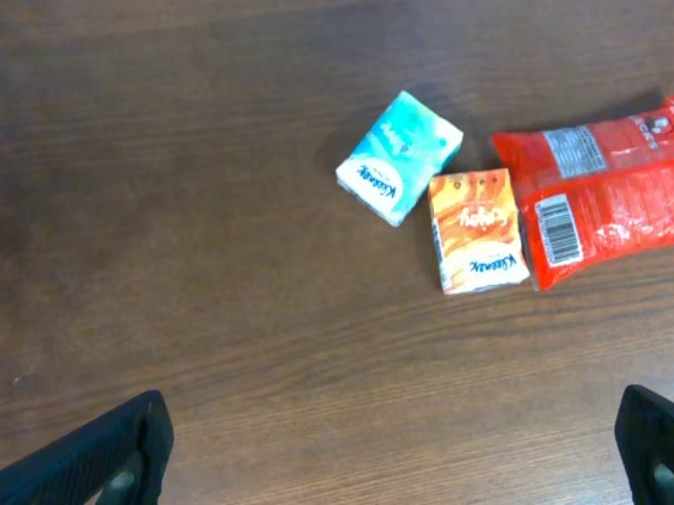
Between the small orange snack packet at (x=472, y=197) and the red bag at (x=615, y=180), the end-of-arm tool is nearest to the small orange snack packet.
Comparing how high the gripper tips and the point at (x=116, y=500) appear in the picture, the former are higher.
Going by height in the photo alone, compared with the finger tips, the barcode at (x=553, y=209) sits higher.
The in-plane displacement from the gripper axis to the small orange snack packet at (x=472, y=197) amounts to 49 mm right and 24 mm down.
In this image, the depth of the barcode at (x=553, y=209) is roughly 292 mm.
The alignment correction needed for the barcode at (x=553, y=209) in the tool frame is 101 mm right and 31 mm down.
